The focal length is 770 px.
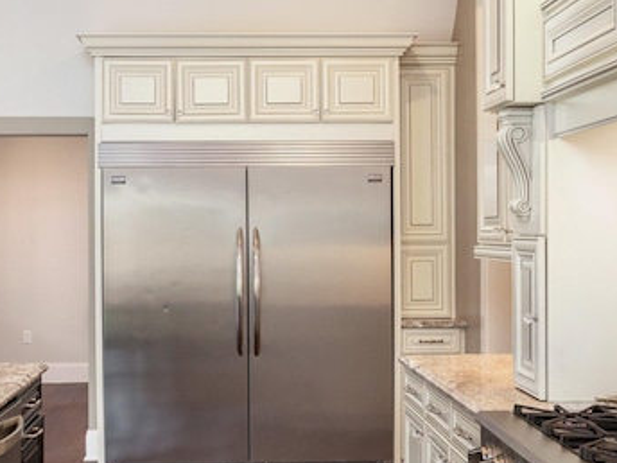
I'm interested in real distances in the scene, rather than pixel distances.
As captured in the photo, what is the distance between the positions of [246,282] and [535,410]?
222 centimetres

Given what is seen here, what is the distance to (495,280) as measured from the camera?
4.26m

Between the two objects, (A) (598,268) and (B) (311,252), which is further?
(B) (311,252)

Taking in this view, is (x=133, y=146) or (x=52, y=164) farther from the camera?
(x=52, y=164)

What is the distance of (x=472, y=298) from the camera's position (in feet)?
14.9

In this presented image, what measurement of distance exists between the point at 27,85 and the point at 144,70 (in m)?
0.91

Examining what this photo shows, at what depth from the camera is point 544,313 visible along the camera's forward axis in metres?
2.54

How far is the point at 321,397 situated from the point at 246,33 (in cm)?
213

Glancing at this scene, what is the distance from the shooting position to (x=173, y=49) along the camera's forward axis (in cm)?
431

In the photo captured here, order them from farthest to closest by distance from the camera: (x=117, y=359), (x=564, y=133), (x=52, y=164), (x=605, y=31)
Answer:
1. (x=52, y=164)
2. (x=117, y=359)
3. (x=564, y=133)
4. (x=605, y=31)

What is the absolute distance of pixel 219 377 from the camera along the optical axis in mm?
4322

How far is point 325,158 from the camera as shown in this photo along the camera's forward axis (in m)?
4.40

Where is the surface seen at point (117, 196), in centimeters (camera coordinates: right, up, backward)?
(-107, 20, -425)

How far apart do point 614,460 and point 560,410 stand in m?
0.58

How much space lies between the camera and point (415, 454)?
3.13 m

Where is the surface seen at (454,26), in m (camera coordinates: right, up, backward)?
(0.90, 1.27, -4.90)

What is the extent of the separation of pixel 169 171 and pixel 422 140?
1.57 meters

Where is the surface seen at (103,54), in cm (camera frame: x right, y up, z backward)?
(-115, 99, -426)

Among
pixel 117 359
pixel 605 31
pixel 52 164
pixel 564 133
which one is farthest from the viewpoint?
pixel 52 164

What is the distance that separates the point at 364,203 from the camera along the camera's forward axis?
442 centimetres

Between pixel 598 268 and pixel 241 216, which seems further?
pixel 241 216

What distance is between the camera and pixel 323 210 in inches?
173

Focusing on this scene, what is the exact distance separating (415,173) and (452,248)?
1.69 ft
